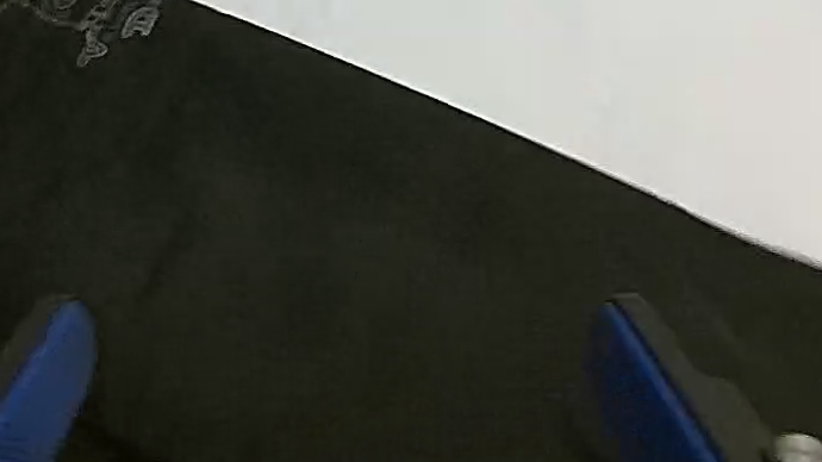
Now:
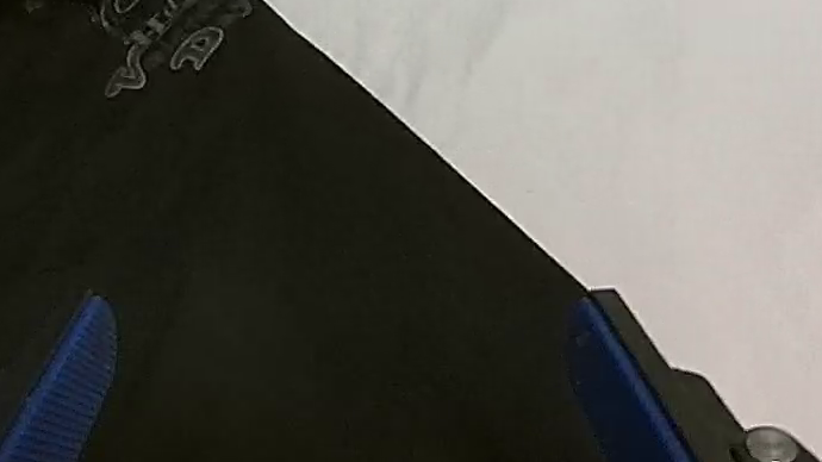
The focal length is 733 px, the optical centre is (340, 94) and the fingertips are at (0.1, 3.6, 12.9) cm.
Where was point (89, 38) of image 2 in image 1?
[45, 33]
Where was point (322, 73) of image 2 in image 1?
[249, 34]
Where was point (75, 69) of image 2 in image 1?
[41, 58]
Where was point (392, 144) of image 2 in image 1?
[334, 74]
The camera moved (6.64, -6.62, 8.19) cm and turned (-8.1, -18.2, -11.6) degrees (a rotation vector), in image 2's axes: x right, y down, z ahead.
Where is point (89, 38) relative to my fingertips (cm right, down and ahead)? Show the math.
Same point in image 1: (45, 33)
Lens distortion: noticeable, but triangulation still works here
Corrected for the turn = (45, 33) rotated by (8.1, 18.2, 11.6) degrees = (314, -99)
Shift in x = 314 − 89 = 225 px
Pixels from centre = 314 − 340 = -26 px
Depth = (focal length × move right − pixels from centre × move ahead) ÷ shift = (733 × 6.64 − (-26) × 8.19) ÷ 225 = (4867.12 − (-212.94)) ÷ 225 = 5080.06 ÷ 225 = 22.6 cm
Right of the camera ≈ -8.1 cm
Down from the camera ≈ -1.8 cm
Offset = (right, down, depth) − fingertips = (-8.1, -1.8, 22.6) − (0.1, 3.6, 12.9) = (-8.2, -5.4, 9.7) cm
Between the fingers? no
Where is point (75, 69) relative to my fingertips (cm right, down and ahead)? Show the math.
Same point in image 1: (41, 58)
Lens distortion: noticeable, but triangulation still works here
Corrected for the turn = (41, 58) rotated by (8.1, 18.2, 11.6) degrees = (307, -75)
Shift in x = 307 − 75 = 232 px
Pixels from centre = 307 − 340 = -33 px
Depth = (focal length × move right − pixels from centre × move ahead) ÷ shift = (733 × 6.64 − (-33) × 8.19) ÷ 232 = (4867.12 − (-270.27)) ÷ 232 = 5137.39 ÷ 232 = 22.1 cm
Right of the camera ≈ -8.4 cm
Down from the camera ≈ -0.8 cm
Offset = (right, down, depth) − fingertips = (-8.4, -0.8, 22.1) − (0.1, 3.6, 12.9) = (-8.5, -4.4, 9.2) cm
Between the fingers? no
